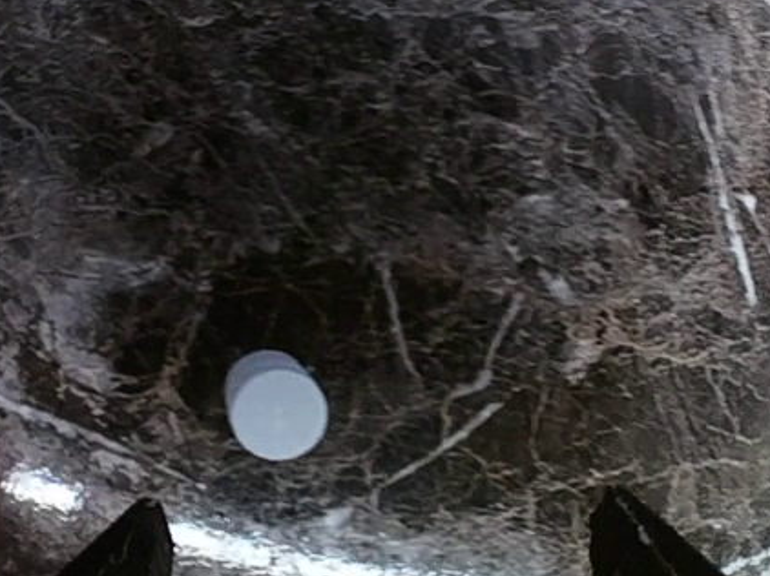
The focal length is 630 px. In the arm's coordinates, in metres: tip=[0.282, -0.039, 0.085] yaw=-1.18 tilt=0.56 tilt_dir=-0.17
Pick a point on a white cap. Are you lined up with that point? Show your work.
White cap: pixel (278, 407)
Spot straight below the gripper: (312, 436)
Gap right in the image ≈ -0.007 m
Gap up in the image ≈ 0.008 m
Image right, in the arm's axes = (cos(yaw), sin(yaw)) = (cos(-1.18), sin(-1.18)) = (0.381, -0.925)
Image up, in the arm's axes = (-sin(yaw), cos(yaw)) = (0.925, 0.381)
Move = gap right × image right + gap up × image up = -0.007 × (0.381, -0.925) + 0.008 × (0.925, 0.381) = (0.005, 0.010) m
New position = tip + move = (0.282, -0.039) + (0.005, 0.010) = (0.287, -0.029) m
Distance to move = √(0.005² + 0.010²) = 0.011 m
Lined up (within 0.02 m)? 0.011 < 0.02, so yes
